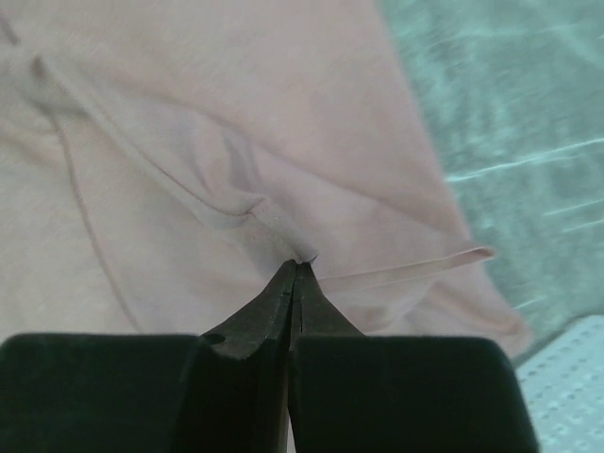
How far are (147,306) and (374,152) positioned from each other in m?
0.13

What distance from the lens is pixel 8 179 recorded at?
0.14 m

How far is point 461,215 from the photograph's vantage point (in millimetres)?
229

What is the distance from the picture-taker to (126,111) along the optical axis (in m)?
0.15

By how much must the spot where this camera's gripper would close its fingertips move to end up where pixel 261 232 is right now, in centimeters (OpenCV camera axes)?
(-1.7, -1.5, 2.6)

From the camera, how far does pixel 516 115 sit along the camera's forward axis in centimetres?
21.8

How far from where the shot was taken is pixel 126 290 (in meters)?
0.17

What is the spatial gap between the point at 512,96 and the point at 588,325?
20.6cm

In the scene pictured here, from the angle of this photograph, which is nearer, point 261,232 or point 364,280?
point 261,232

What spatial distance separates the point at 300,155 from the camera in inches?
7.13

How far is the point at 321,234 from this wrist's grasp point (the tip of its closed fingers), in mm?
48

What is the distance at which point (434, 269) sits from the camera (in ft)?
0.69

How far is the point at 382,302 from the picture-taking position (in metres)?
0.20

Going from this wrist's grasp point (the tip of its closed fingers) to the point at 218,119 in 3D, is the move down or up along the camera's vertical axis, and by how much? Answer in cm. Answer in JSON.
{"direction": "up", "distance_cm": 6.5}

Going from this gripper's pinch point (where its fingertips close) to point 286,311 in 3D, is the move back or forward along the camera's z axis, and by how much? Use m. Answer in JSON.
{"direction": "back", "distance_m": 0.050}

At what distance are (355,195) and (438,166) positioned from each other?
0.168 feet

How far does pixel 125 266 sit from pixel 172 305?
2.9cm

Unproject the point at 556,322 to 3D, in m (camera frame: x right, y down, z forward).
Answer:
(0.197, 0.078, 0.293)

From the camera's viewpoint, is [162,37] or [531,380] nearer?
[162,37]

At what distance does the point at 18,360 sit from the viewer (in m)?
0.03

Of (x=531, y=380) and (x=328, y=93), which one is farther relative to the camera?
(x=531, y=380)

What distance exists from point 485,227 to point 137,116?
0.21 meters

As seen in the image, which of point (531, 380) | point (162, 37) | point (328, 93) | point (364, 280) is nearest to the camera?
point (162, 37)

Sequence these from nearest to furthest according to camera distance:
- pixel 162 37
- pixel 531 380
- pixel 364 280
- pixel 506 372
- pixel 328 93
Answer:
pixel 506 372
pixel 162 37
pixel 328 93
pixel 364 280
pixel 531 380

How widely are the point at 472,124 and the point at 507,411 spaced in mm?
210

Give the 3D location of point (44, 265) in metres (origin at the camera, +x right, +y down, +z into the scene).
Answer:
(-0.113, 0.017, 0.156)

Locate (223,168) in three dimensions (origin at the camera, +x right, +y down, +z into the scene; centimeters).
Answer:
(-3.8, -2.5, 16.6)
